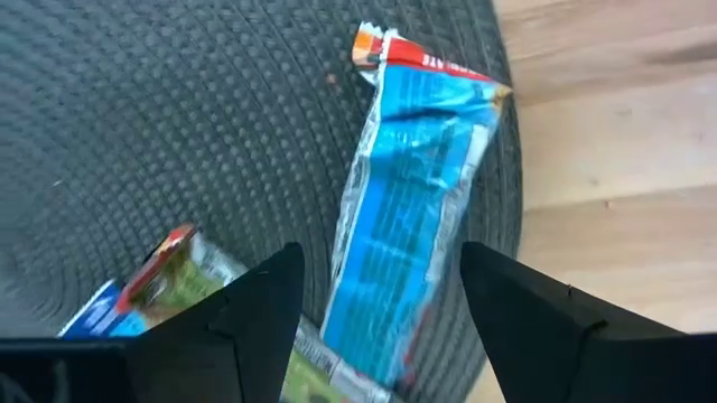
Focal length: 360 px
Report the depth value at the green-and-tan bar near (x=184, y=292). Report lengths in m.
0.12 m.
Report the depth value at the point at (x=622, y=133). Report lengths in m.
0.10 m.
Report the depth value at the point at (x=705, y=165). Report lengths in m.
0.11 m.
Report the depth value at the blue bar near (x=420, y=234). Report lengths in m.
0.10 m.
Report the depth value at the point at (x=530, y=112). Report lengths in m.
0.10 m.
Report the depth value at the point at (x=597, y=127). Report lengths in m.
0.10 m.
